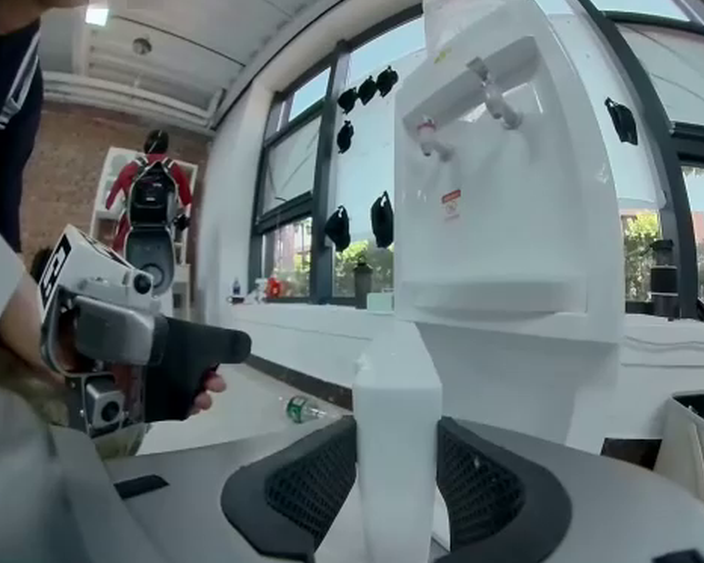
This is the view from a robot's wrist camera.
How far is point x=265, y=397 from me, looking through this camera?
a) 3 feet
b) 5 feet
-> a) 3 feet
How far does the camera sit from point x=355, y=252?
a) 15 feet
b) 4 feet
c) 8 feet
d) 2 feet
-> b) 4 feet
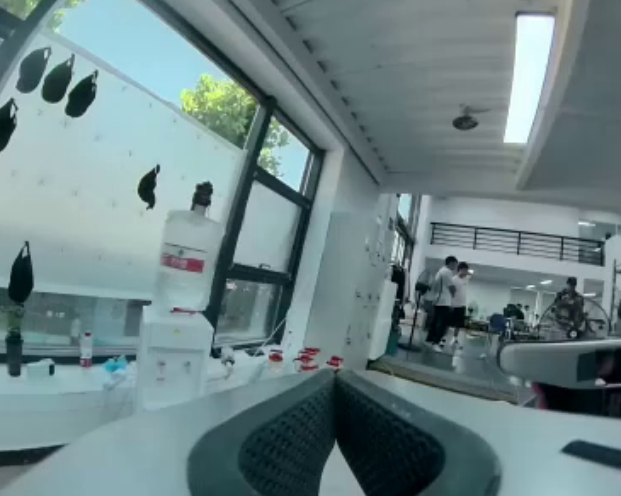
How far is point x=536, y=242 from me, looking through this camera?
a) 15 feet
b) 4 feet
c) 6 feet
d) 9 feet
-> a) 15 feet
How far does the camera sit from point x=412, y=243?
a) 9 feet
b) 37 feet
c) 18 feet
-> c) 18 feet
